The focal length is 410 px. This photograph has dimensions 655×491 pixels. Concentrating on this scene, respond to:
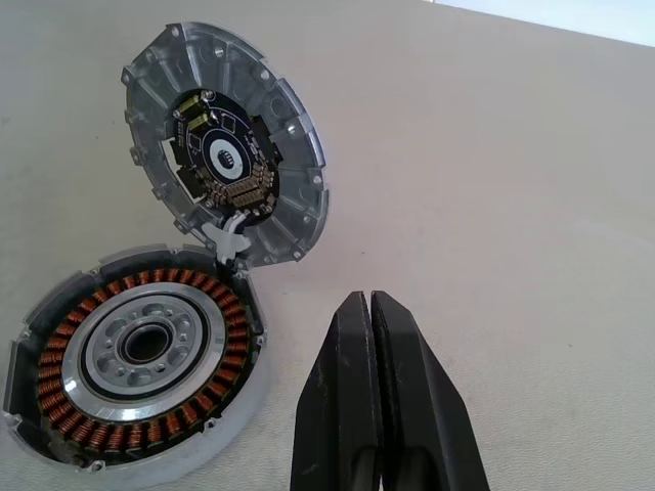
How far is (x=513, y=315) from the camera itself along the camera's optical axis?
195 millimetres

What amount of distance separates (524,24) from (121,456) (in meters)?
0.611

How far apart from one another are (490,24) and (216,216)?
501 millimetres

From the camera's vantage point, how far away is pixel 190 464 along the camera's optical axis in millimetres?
134

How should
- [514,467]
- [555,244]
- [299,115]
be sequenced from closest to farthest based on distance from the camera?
[299,115]
[514,467]
[555,244]

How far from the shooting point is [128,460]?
0.409 ft

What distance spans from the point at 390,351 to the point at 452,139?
0.265m

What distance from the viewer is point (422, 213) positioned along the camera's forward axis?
24.4cm

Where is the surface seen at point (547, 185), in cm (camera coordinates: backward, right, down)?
(-26.7, 15.0, -3.8)

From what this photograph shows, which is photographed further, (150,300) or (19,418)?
(150,300)

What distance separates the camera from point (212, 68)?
0.128 meters

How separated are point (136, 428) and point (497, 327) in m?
0.158

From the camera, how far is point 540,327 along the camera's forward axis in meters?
0.190

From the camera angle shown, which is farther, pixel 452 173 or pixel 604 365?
pixel 452 173

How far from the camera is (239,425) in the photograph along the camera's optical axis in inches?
5.70

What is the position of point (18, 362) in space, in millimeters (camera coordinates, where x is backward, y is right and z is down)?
(-142, -108, 43)

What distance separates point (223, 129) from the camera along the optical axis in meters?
0.145

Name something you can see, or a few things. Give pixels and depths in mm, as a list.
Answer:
- lid (224, 160): 150 mm
- motor housing (128, 354): 149 mm
